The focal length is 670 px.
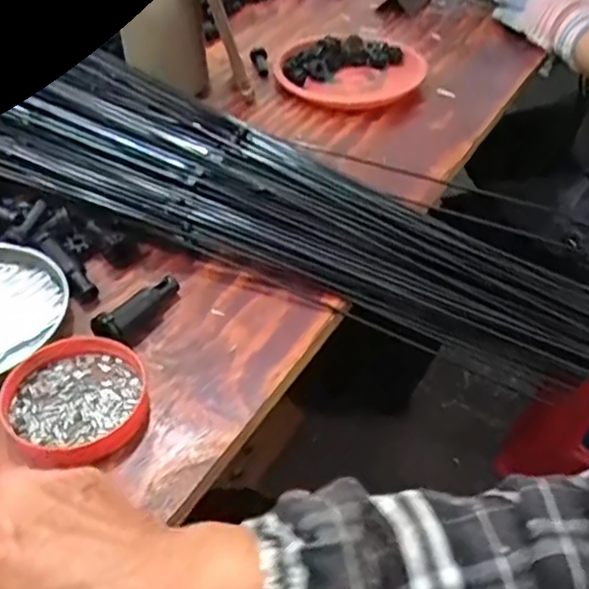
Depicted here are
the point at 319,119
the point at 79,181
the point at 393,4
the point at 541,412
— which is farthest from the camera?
the point at 541,412

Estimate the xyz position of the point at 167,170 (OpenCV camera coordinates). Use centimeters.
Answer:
(-9.8, -9.6, 51.9)

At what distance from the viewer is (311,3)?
93.4 centimetres

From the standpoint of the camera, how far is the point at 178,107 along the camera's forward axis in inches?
22.57

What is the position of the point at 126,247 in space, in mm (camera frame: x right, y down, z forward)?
(-122, -34, 488)

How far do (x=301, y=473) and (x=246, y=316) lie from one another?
0.878 metres

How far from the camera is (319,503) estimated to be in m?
0.276

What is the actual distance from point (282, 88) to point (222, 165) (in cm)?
22.4

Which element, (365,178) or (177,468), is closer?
(177,468)

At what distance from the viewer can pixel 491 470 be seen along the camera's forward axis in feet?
4.179

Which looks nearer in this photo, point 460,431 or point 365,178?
point 365,178

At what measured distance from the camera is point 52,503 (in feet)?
0.882

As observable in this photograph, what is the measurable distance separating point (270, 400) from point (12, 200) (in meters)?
0.273

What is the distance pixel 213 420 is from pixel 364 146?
34.3 centimetres

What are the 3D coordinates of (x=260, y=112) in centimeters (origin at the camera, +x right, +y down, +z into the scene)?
(-3.5, -18.5, 68.5)

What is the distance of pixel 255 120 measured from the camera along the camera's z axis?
0.678 meters

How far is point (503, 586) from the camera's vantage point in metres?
0.267

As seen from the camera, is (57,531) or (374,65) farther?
(374,65)

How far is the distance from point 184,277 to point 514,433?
909 mm

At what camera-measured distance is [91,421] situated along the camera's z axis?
38.8cm

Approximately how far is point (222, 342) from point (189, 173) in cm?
14.9

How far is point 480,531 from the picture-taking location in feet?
0.913

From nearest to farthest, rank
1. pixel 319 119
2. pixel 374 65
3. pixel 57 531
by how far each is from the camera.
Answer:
1. pixel 57 531
2. pixel 319 119
3. pixel 374 65
